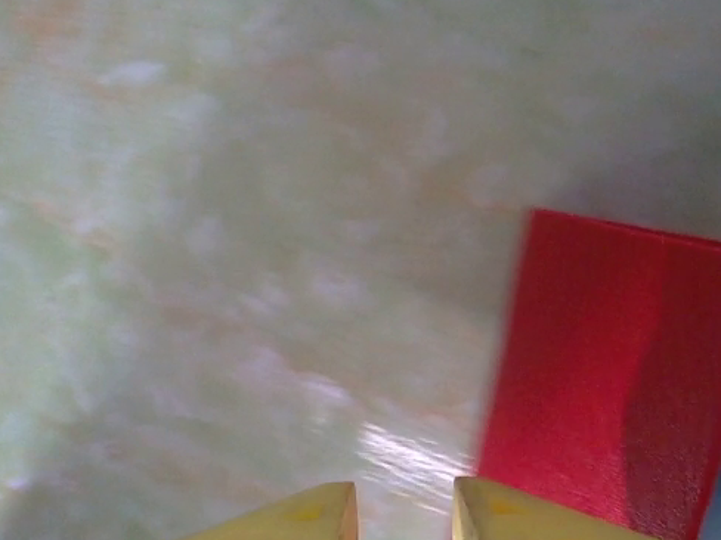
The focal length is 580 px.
From where the picture was taken, the surface at 149,502 is about 8 inches away.
The surface at 551,387 and the surface at 2,512 are 9 inches apart.
The surface at 2,512 has a depth from the camera of 10 inches.
The range from the camera to the surface at 689,344 is 4 inches.
The distance of the surface at 693,27 from the surface at 149,502 is about 9 inches.
Going straight from the surface at 473,269 to the surface at 15,356 covers 8 inches.
The camera is separated from the surface at 551,387 by 5 inches.
